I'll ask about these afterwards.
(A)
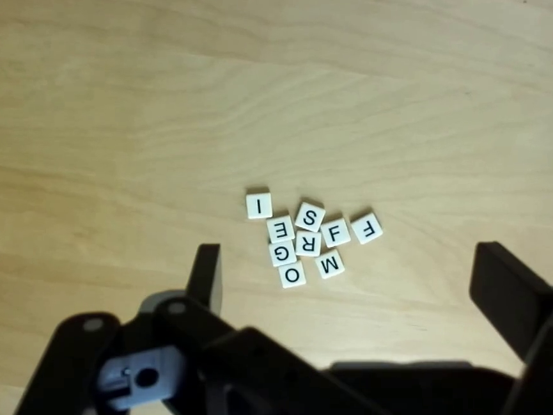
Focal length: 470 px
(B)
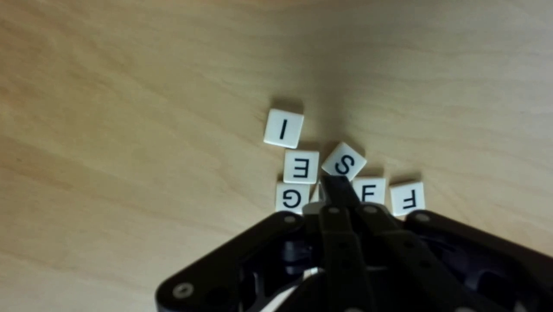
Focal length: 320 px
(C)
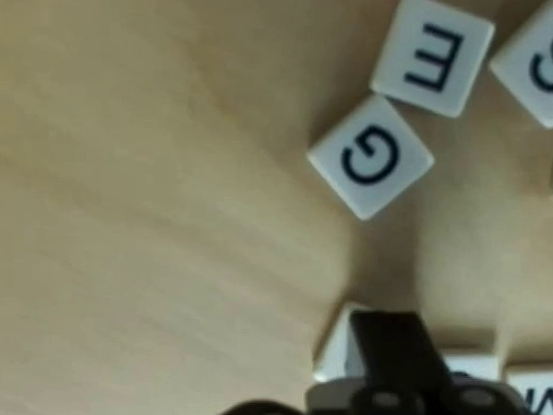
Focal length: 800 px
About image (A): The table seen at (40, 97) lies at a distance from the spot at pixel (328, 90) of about 8.2 in.
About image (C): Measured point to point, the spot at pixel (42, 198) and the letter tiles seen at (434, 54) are 3.2 in apart.
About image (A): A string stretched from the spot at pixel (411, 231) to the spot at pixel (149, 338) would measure 11.2 in.
